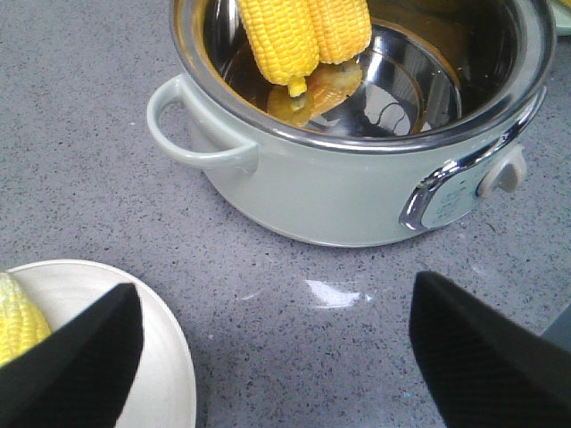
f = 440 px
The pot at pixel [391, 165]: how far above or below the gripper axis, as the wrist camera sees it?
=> 1 millimeter up
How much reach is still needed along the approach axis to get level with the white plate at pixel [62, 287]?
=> 164 millimeters
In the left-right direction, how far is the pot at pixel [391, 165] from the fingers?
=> 62 millimeters right
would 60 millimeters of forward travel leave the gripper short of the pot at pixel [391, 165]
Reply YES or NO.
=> YES
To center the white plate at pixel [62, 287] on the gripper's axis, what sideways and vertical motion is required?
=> 146 millimeters left, 101 millimeters down
